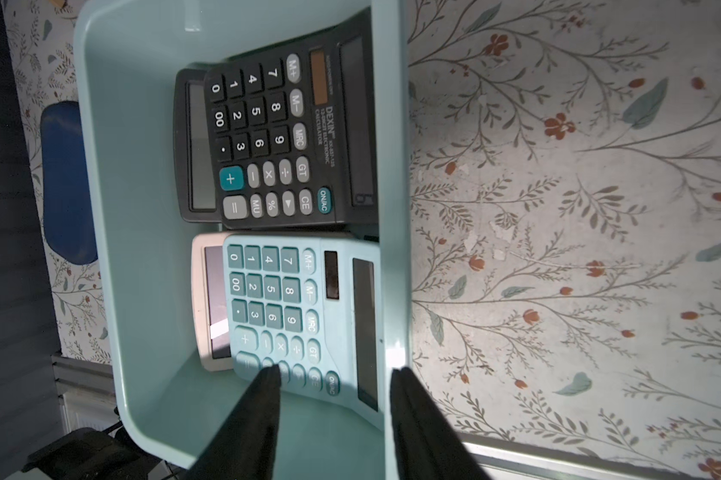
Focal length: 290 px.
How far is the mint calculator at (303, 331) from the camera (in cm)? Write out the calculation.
Physical size ≈ 12.4 cm
Opposite edges: (300, 235), (306, 395)
Size in pixels = sqrt((306 - 300)^2 + (395 - 235)^2) = 160 px
Distance from the camera = focal length * physical size / size in pixels = 290 * 12.4 / 160 = 22.5 cm
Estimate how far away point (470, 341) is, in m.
0.262
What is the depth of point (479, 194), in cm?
24.8
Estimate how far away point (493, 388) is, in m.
0.259
